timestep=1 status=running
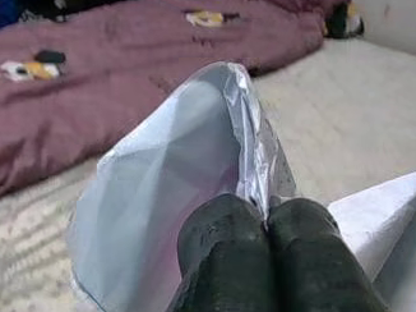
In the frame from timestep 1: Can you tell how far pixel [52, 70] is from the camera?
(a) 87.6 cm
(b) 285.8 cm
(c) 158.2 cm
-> (a) 87.6 cm
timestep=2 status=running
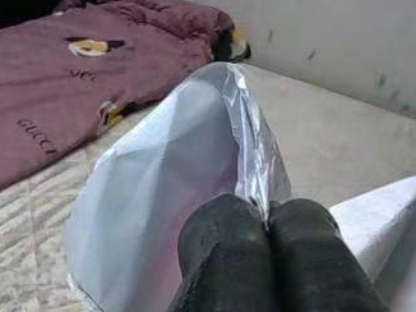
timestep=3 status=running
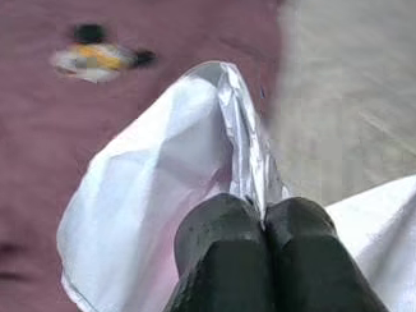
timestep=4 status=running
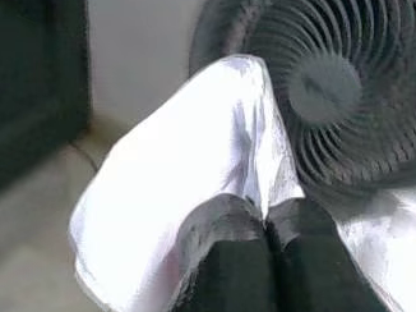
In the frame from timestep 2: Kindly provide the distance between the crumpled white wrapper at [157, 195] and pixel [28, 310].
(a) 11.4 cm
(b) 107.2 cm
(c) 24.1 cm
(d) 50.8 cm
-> (d) 50.8 cm
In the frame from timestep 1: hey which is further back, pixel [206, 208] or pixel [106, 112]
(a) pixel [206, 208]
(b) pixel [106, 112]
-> (b) pixel [106, 112]
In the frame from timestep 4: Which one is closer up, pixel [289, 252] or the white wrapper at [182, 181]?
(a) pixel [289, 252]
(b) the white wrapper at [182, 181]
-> (a) pixel [289, 252]
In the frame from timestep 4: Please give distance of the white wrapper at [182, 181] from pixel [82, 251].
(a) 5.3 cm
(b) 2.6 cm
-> (b) 2.6 cm
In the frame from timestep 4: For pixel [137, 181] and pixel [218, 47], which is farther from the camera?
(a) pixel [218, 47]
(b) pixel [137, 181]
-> (a) pixel [218, 47]
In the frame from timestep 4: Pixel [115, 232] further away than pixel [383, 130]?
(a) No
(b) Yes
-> (a) No
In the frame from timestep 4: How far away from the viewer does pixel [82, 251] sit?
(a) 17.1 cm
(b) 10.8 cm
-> (b) 10.8 cm
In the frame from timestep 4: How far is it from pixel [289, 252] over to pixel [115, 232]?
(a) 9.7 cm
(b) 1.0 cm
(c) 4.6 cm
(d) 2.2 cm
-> (c) 4.6 cm
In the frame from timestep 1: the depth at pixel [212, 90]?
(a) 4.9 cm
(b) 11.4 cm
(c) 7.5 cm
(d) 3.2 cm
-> (b) 11.4 cm
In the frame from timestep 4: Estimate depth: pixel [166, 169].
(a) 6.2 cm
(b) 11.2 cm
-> (b) 11.2 cm
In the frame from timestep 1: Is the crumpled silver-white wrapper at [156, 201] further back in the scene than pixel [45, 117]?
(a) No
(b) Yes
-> (a) No
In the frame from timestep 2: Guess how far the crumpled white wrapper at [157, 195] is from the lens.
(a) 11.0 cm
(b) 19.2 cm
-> (a) 11.0 cm
